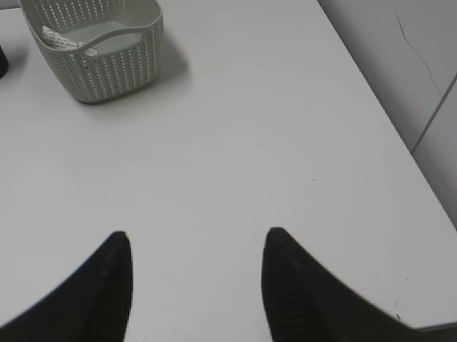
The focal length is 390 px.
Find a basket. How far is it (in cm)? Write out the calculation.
Position in the image: (123, 29)
Edges: (41, 51), (159, 51)
Apparent span = 159 - 41 = 118 px
Actual span: about 13.4 cm
Distance = focal length * actual span / apparent span = 390 * 13.4 / 118 = 44.3 cm
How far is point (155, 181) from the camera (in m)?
0.42
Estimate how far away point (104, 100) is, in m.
0.50
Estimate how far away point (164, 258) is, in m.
0.37
